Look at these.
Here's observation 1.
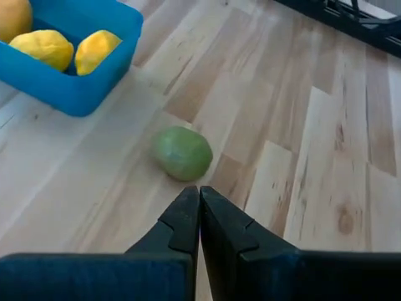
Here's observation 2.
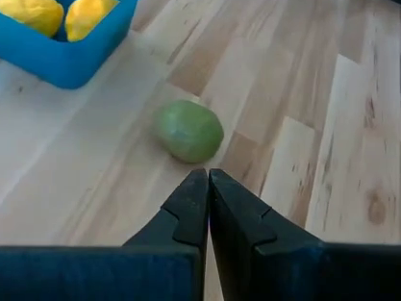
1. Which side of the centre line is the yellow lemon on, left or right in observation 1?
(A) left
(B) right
(A)
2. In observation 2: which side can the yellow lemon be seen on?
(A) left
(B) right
(A)
